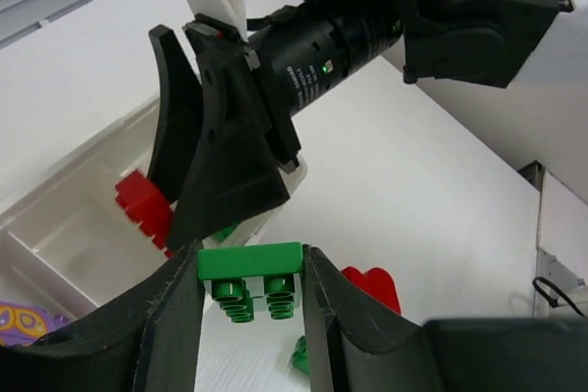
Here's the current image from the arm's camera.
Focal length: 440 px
Input: Who's farther from the camera here, the white tray or the red block at <377, 282>?
Output: The red block.
Input: Check which of the green brick at <262, 260> and the red lego at <139, 198> is farther from the camera.
Output: The red lego.
Input: How far from the green brick at <262, 260> is the red block at <377, 282>? Roughly is fine.
Output: Approximately 35 cm.
